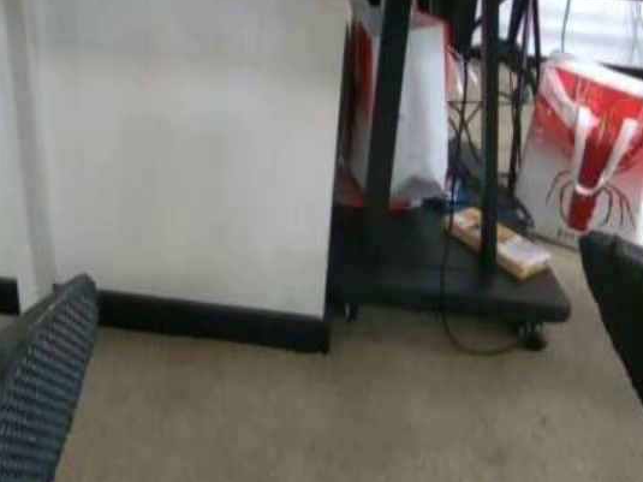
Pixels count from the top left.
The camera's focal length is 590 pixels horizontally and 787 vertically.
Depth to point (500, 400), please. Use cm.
90.7 cm
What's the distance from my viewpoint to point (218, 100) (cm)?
81.5 cm
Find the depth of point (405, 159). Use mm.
1056 mm
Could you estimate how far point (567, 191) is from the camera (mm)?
1289 mm
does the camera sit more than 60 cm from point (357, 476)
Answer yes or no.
yes
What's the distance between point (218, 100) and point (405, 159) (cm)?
38.3 cm
